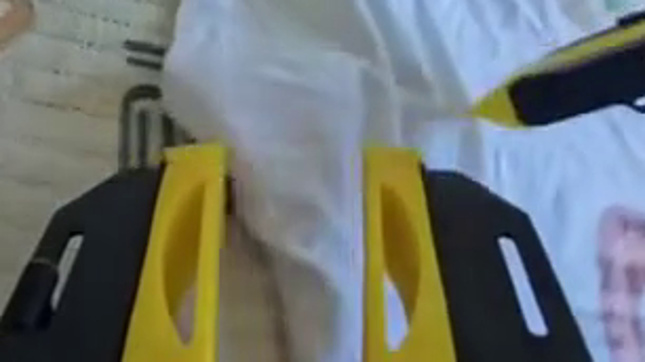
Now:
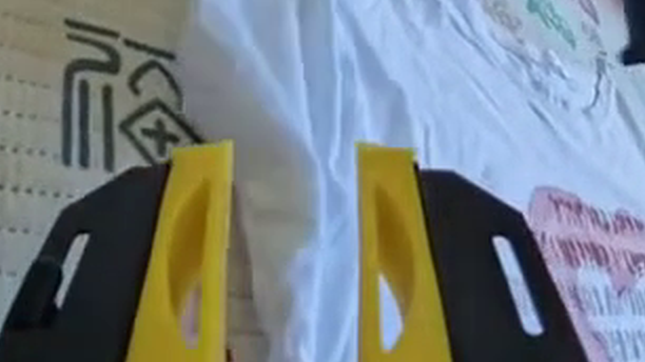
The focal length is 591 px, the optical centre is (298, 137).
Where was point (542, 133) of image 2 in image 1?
[614, 147]
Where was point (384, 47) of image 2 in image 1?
[457, 59]
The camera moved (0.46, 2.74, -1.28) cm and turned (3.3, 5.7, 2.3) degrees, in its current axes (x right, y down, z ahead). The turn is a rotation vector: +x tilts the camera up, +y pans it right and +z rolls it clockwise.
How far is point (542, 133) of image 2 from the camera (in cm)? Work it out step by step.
Match in image 1: (614, 147)
Lens distortion: too large to triangulate
Depth by eye ≈ 44.7 cm
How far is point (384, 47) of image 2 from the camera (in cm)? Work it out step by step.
Match in image 1: (457, 59)
Lens distortion: small
With the camera's turn undone = (457, 59) rotated by (-3.3, -5.7, -2.3) degrees = (392, 90)
Parallax in y = 90 − 47 = 43 px
Pixels from centre = 90 − 137 = -47 px
Depth = (focal length × move down − pixels from centre × move ahead) / parallax = (591 × 2.74 − (-47) × (-1.28)) / 43 = (1619.34 − 60.16) / 43 = 1559.18 / 43 = 36.3 cm
